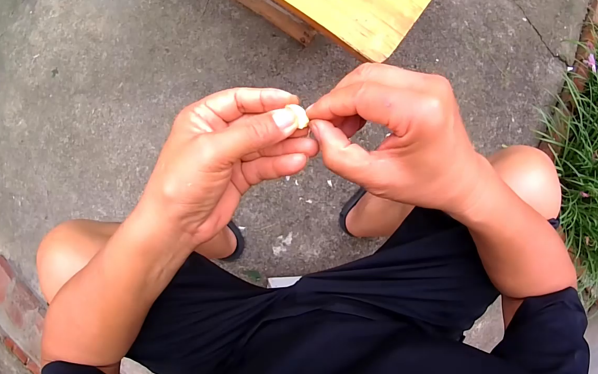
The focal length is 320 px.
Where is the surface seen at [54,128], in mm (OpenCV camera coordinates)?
(-712, -150, 722)

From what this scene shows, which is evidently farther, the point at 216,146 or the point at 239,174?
the point at 239,174

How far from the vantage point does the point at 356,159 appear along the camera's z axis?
0.214 metres

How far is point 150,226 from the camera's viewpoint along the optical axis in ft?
0.693

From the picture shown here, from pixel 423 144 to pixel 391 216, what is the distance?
45.3 centimetres

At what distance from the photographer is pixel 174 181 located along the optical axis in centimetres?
20.1

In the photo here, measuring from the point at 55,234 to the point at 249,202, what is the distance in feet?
1.694

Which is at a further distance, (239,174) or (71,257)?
(71,257)

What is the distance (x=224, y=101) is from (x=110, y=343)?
24.7 cm

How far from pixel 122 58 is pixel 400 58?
2.448 ft

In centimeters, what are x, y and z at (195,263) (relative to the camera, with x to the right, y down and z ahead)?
(-14.7, 11.1, 43.6)

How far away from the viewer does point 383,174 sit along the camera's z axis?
212 mm

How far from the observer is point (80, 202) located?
2.451ft

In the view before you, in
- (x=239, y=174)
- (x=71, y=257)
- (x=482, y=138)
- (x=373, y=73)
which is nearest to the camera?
(x=373, y=73)

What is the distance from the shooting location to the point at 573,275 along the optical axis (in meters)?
0.254

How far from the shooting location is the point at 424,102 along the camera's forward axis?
0.582ft

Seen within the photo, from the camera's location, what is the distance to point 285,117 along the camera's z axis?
0.750 feet

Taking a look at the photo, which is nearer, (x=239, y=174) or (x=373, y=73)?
(x=373, y=73)

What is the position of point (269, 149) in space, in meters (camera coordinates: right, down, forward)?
(-0.024, -0.030, 0.257)

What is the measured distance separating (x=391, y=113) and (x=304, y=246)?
654mm

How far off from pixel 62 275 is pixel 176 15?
2.340ft

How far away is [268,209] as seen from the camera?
31.06 inches

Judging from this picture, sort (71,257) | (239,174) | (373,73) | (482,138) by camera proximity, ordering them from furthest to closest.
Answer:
(482,138) → (71,257) → (239,174) → (373,73)
